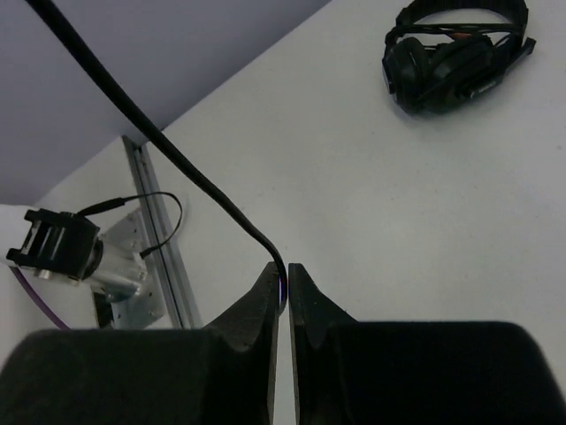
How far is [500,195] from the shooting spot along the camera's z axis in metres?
0.37

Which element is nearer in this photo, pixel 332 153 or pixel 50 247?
pixel 50 247

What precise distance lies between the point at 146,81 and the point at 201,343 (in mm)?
676

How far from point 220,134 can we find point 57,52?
27.3cm

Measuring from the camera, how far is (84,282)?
1.493ft

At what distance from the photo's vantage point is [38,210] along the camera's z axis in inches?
15.47

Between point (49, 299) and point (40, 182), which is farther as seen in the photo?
point (40, 182)

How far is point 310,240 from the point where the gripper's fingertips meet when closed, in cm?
29.2

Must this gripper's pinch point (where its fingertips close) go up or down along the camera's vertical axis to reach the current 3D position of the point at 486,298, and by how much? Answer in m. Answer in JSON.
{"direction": "down", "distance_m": 0.059}

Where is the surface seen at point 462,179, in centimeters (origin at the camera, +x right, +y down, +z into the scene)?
(19.9, -4.0, 39.2)

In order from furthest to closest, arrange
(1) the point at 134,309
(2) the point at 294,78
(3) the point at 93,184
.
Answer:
(3) the point at 93,184
(2) the point at 294,78
(1) the point at 134,309

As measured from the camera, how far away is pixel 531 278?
329 millimetres

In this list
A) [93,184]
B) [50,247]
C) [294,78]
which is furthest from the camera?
[93,184]

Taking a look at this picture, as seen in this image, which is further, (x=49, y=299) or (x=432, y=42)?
(x=49, y=299)

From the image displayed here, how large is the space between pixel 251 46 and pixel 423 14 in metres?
0.31

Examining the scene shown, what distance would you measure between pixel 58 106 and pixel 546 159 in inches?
28.17

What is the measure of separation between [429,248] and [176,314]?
33.7 centimetres

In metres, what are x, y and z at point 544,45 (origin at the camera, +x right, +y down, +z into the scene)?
(0.309, -0.204, 0.414)

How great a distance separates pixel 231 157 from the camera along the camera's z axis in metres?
0.55

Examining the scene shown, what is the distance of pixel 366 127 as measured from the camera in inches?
18.55

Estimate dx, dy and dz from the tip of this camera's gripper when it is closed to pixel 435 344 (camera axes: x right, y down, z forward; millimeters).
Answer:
(16, -11, -116)

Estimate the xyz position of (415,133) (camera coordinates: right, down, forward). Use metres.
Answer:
(0.162, -0.103, 0.439)

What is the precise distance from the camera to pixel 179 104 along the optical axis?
26.75 inches

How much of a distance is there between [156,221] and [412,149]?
401mm

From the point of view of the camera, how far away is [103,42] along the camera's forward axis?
54.5 centimetres

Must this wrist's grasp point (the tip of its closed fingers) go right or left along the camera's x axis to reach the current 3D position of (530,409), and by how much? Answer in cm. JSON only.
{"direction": "right", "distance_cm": 2.3}

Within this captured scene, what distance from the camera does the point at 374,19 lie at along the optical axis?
0.54 metres
